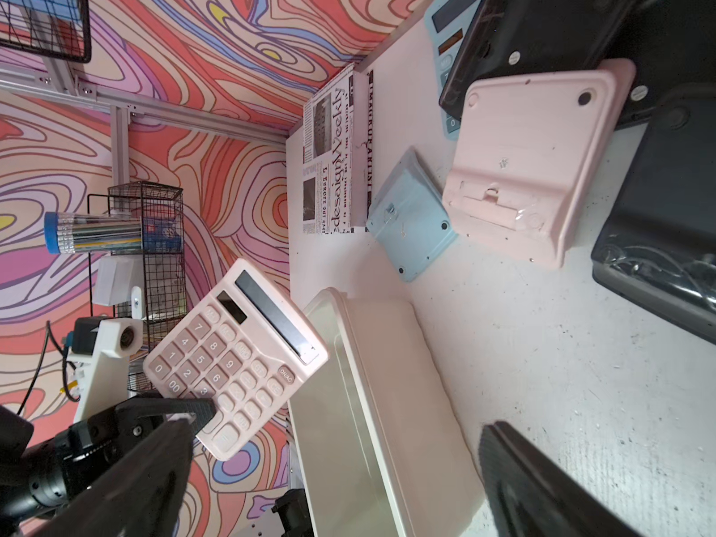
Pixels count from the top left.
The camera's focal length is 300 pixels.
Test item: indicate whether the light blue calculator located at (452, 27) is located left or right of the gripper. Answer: right
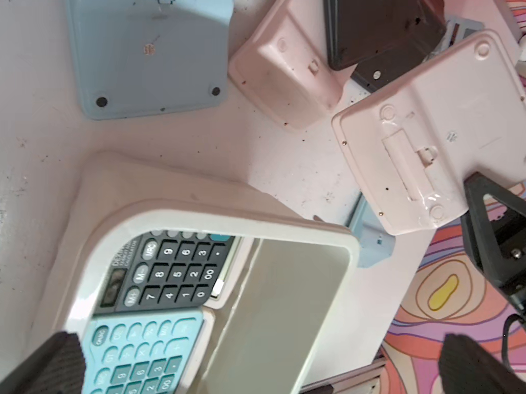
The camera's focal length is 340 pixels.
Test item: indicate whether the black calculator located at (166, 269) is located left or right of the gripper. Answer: left
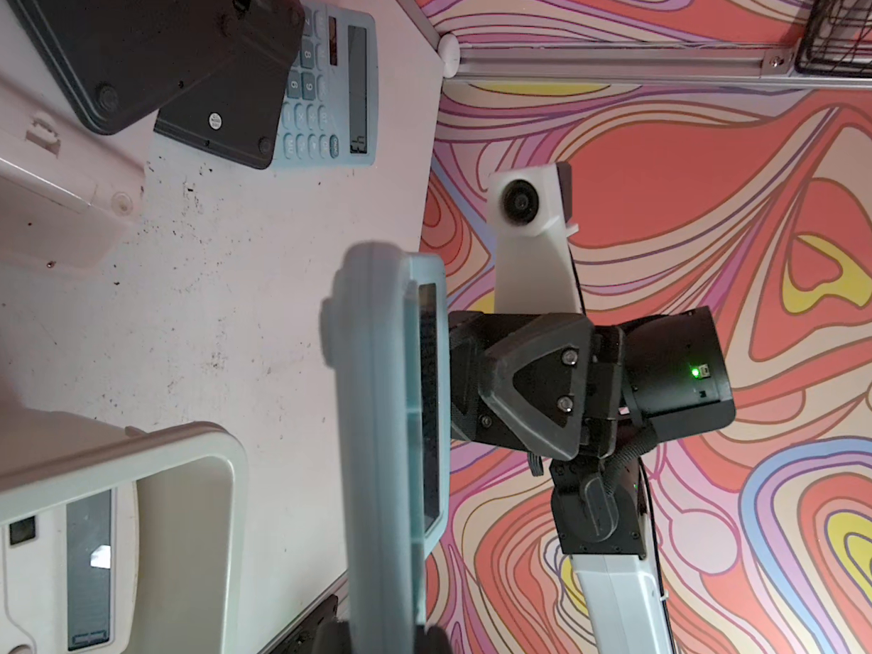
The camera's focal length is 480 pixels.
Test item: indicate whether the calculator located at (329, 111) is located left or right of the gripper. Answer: left
